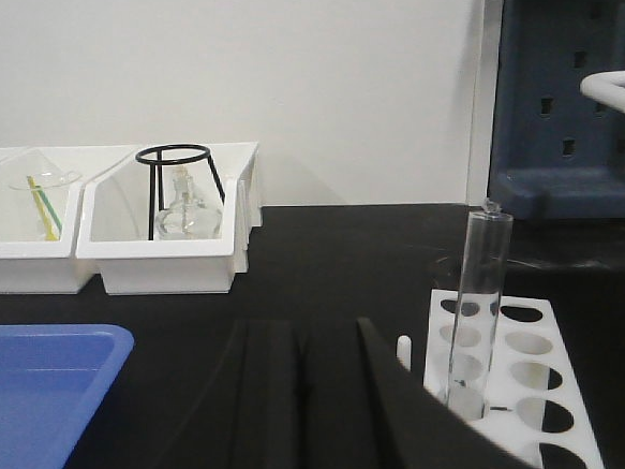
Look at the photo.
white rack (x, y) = (525, 375)
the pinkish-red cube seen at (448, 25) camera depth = pinkish-red cube not found
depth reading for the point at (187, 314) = 19.9 in
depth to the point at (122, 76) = 28.7 in
